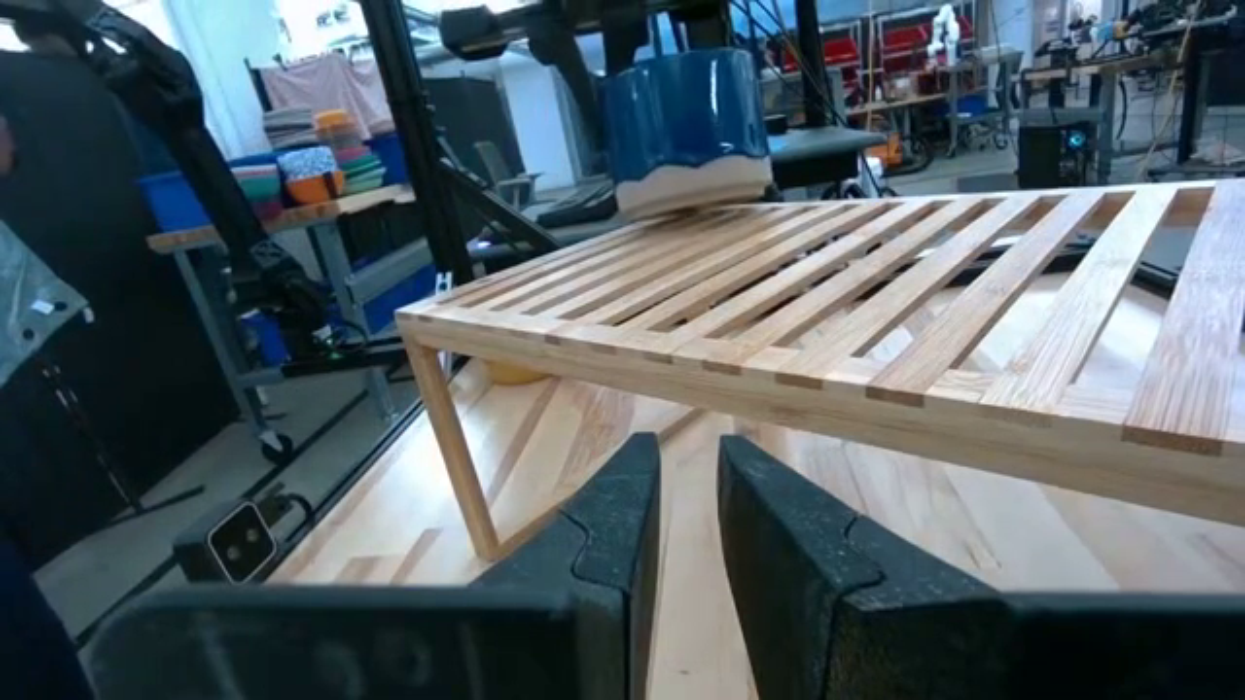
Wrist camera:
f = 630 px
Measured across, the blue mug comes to 10 cm.
